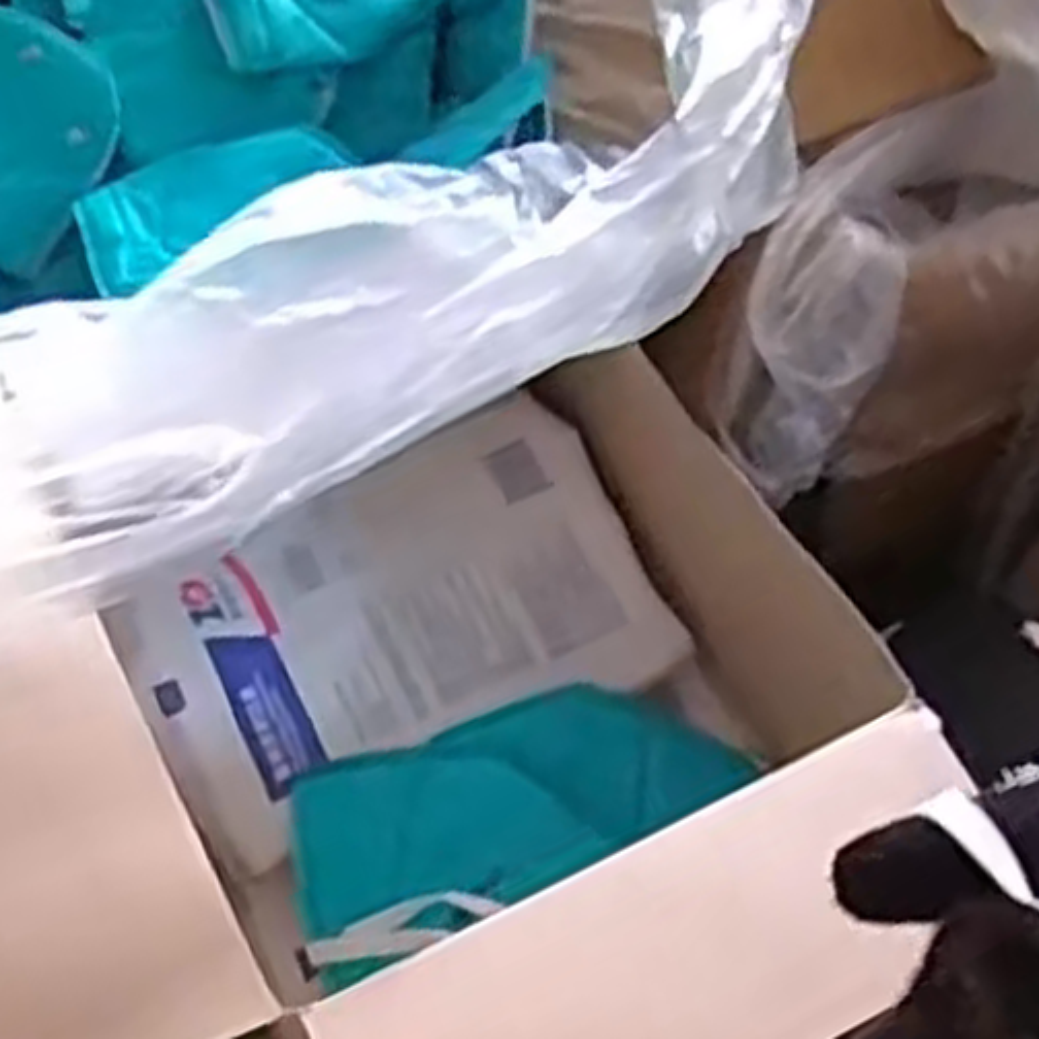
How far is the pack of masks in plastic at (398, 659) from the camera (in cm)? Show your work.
Edge pixels: (161, 746), (620, 516)
Physical span ≈ 18.3 cm
Span in pixels = √((620 - 161)² + (746 - 516)²) = 513 px
Focal length ≈ 1570 px
Distance = focal length · physical span / span in pixels = 1570 · 18.3 / 513 = 56.0 cm
